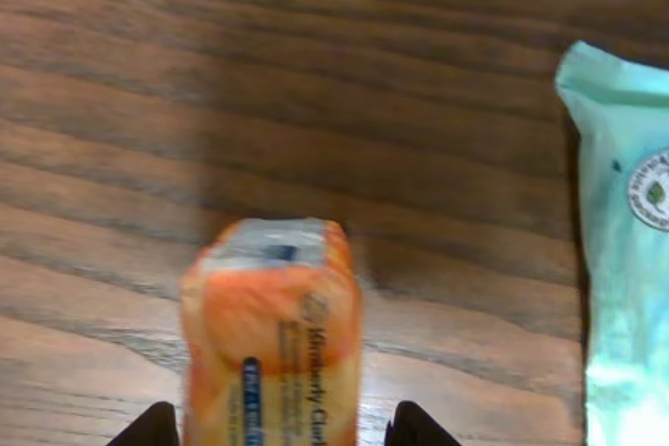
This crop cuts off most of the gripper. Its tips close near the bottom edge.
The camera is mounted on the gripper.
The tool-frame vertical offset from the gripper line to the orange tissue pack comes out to 2.4 cm up.
